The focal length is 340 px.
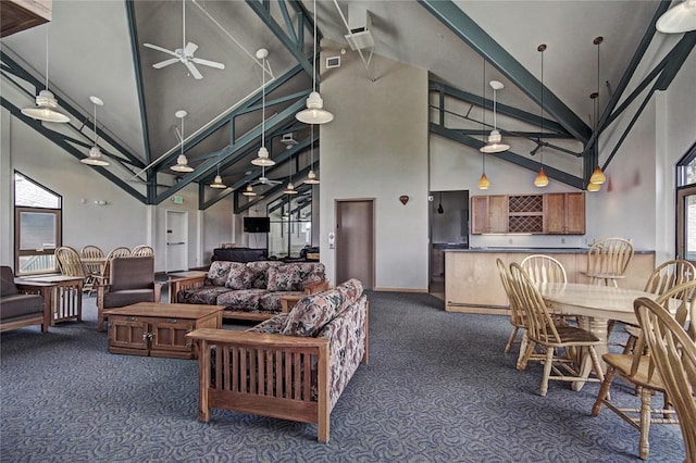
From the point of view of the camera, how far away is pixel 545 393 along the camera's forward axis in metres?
2.68

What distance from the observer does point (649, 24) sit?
13.7ft

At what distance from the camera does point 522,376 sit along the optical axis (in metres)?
3.03

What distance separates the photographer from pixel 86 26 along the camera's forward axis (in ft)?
18.5

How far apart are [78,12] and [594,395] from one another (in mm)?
8324

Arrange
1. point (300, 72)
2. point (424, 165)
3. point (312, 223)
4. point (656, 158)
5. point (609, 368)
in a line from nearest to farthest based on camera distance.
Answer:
point (609, 368)
point (656, 158)
point (424, 165)
point (300, 72)
point (312, 223)

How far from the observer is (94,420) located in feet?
7.66

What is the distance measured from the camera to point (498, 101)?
688 centimetres

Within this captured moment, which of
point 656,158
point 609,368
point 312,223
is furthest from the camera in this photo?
point 312,223

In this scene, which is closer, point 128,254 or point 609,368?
point 609,368

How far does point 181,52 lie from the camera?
16.5 ft

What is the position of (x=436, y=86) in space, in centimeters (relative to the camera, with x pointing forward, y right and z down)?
(745, 194, -317)

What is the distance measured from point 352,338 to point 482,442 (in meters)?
1.10

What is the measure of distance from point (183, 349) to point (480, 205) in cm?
639

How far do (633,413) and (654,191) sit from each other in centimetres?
346

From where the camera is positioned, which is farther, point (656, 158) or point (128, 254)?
point (128, 254)

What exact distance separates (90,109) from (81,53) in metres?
1.43

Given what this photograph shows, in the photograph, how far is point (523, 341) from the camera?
3.20 m

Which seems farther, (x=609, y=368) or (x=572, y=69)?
(x=572, y=69)

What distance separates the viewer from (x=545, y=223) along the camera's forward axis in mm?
7184

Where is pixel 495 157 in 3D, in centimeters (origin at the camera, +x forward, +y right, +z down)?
(736, 319, -161)

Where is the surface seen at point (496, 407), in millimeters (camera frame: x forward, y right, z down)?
(2512, 1095, 1295)

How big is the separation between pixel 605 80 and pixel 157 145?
933 centimetres
